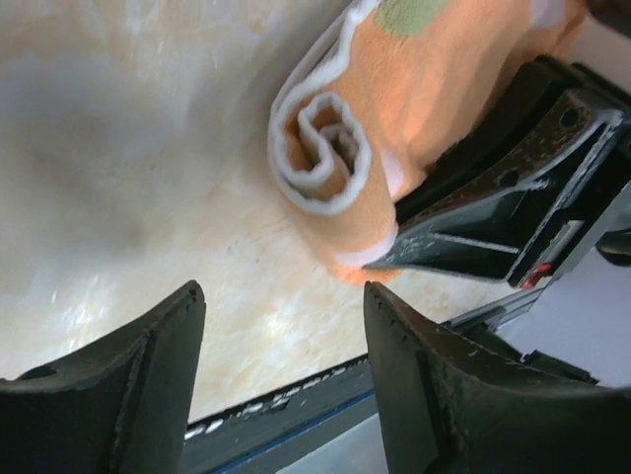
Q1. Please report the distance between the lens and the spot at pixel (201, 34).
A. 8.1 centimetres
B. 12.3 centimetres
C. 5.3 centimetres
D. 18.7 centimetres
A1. B.

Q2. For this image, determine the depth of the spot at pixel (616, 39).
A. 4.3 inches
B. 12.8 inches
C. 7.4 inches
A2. C.

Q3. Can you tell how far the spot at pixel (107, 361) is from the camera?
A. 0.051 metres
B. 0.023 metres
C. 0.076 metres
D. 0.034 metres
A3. C.

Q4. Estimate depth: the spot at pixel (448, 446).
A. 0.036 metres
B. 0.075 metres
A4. B.

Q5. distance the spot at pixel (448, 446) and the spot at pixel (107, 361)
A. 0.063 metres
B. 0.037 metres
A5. A.

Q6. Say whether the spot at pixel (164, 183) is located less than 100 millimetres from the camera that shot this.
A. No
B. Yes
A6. A.

